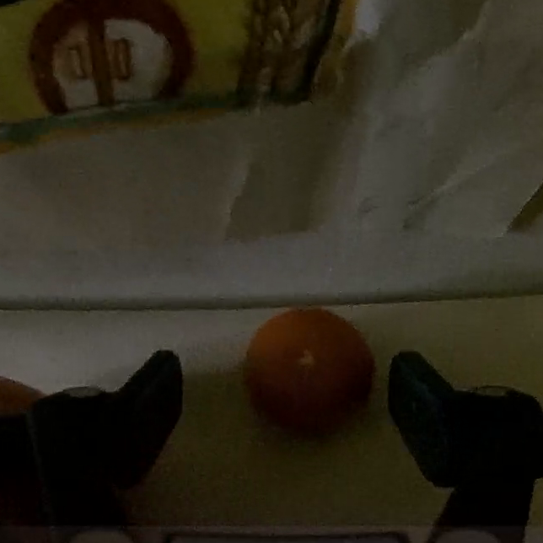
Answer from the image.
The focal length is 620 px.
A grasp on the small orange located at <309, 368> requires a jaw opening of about 1.4 in.
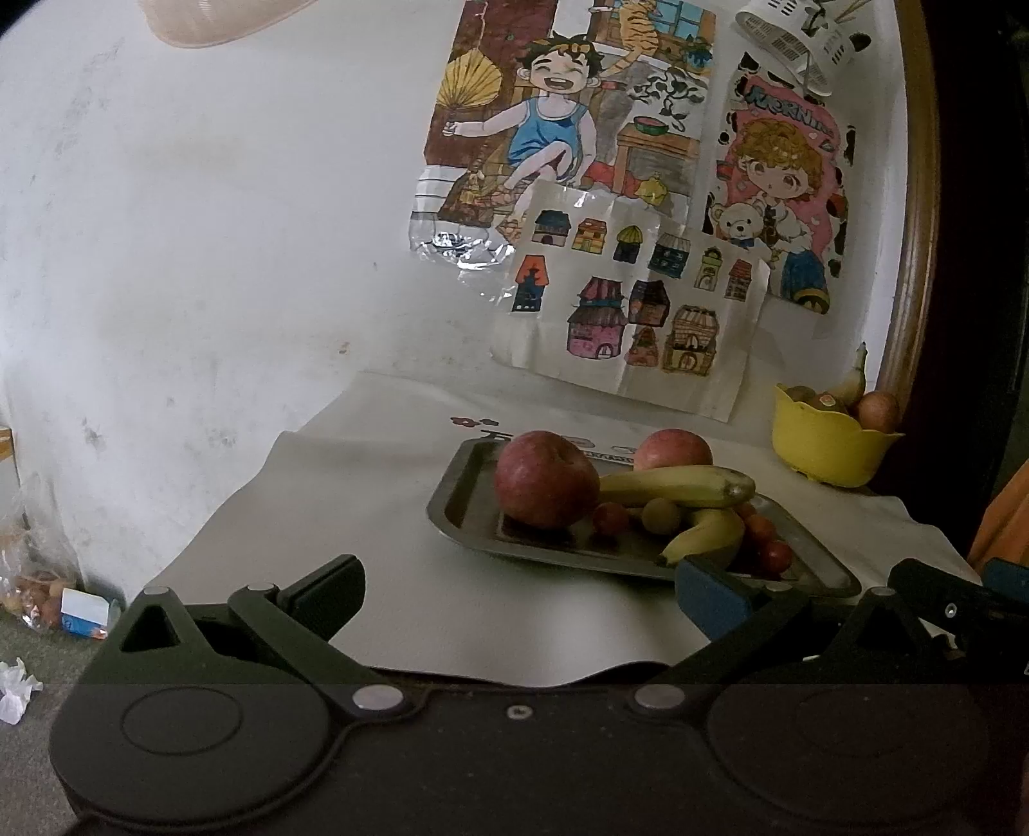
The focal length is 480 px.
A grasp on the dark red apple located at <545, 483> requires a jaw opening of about 2.7 in.
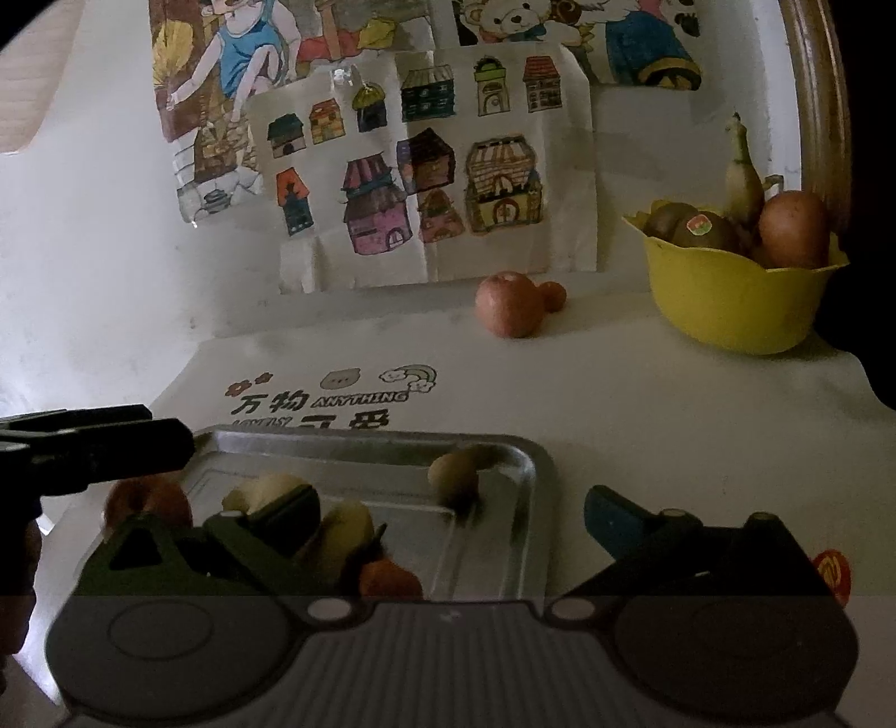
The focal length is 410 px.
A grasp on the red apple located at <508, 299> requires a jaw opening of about 2.6 in.
